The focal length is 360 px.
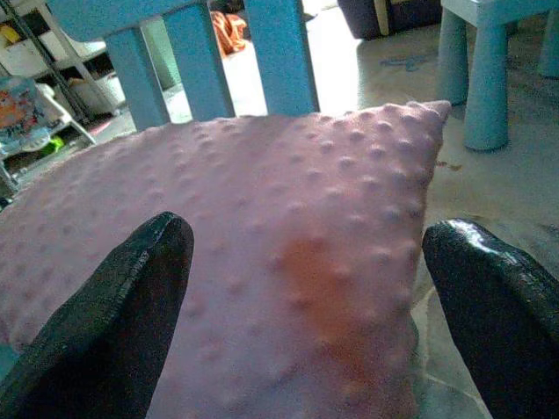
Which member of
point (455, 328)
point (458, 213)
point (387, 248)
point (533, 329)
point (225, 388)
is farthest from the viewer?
point (458, 213)

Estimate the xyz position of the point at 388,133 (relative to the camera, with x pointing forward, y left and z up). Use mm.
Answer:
(259, -78, 55)

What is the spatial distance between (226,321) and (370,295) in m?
0.071

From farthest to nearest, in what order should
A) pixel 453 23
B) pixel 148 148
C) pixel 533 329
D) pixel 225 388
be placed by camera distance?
pixel 453 23
pixel 148 148
pixel 225 388
pixel 533 329

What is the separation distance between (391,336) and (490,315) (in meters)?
0.099

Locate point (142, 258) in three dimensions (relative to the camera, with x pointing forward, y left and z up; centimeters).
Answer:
(7.5, 2.8, -1.0)

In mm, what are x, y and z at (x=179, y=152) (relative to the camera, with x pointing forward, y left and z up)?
(319, 88, 51)

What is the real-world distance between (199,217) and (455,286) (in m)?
0.175

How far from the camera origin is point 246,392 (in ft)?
0.507

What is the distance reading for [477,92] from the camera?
77.0 centimetres

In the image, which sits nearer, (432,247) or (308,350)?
(432,247)

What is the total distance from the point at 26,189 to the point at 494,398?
0.428 m

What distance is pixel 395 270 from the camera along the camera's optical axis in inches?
7.35

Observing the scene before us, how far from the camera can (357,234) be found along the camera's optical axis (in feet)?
0.656

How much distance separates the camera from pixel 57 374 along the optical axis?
5.5cm

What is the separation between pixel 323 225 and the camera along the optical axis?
0.204 meters

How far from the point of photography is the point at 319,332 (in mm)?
163

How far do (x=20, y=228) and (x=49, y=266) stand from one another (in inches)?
3.10

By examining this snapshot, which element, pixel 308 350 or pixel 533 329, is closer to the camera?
pixel 533 329

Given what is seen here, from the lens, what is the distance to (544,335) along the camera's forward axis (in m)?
0.062

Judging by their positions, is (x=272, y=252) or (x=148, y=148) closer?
(x=272, y=252)

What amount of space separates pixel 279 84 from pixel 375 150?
125mm

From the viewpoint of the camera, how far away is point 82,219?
0.917 feet
